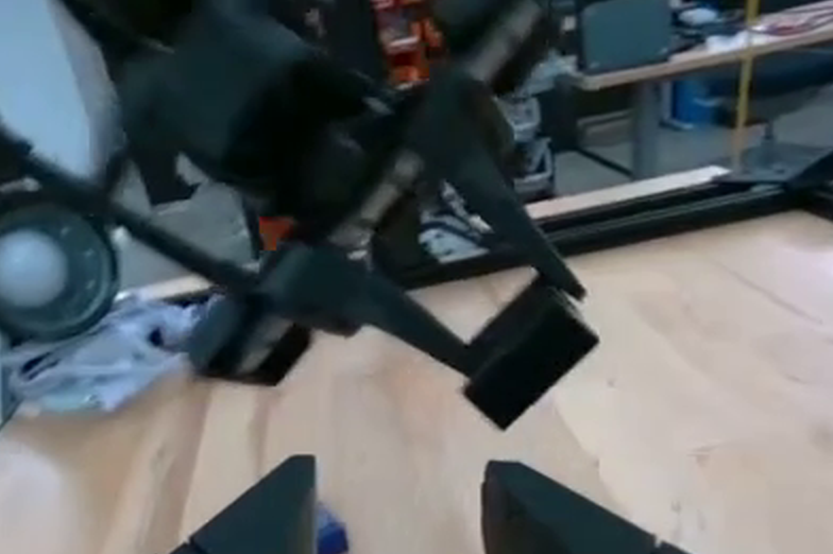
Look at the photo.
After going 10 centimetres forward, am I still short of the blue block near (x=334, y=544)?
yes
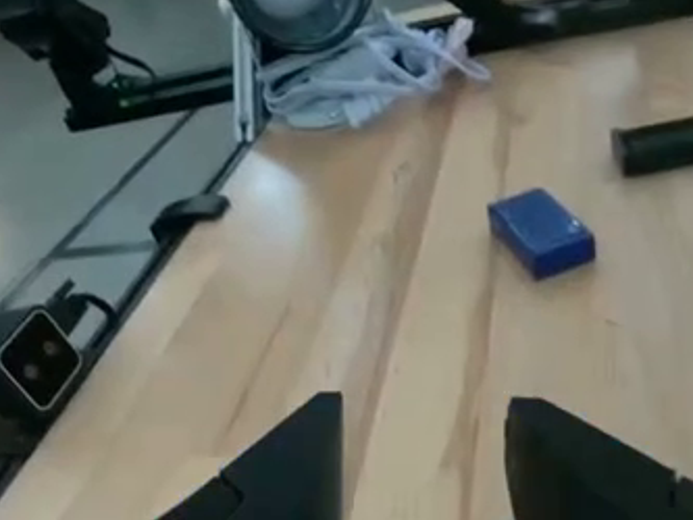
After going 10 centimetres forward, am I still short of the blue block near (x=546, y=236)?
yes
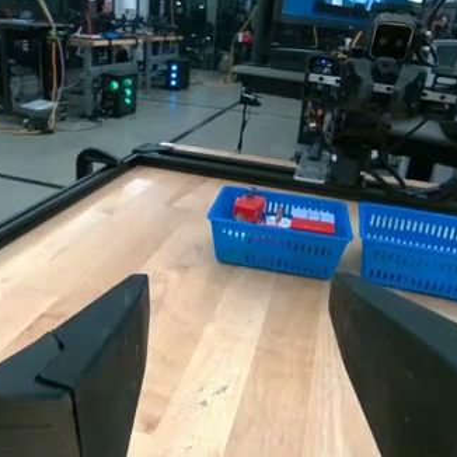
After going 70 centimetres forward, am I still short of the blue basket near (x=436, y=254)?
no
